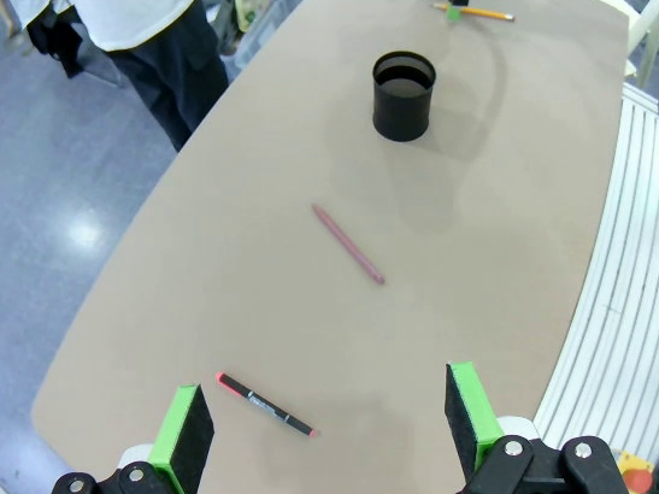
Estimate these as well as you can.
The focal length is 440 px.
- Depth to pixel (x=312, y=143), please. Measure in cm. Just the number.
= 62.2
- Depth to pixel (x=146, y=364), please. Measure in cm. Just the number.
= 53.0
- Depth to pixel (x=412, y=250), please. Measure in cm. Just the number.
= 55.2
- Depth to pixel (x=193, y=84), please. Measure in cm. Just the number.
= 111.8
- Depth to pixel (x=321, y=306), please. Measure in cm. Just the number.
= 53.7
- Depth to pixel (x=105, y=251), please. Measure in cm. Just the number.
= 169.2
